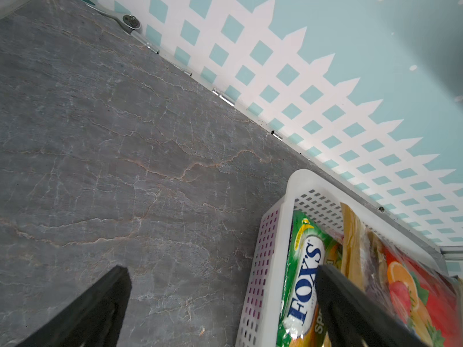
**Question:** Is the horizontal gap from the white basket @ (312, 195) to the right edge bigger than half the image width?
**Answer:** no

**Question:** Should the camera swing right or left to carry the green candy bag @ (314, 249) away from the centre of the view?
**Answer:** left

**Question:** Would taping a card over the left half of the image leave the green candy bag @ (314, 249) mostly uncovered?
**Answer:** yes

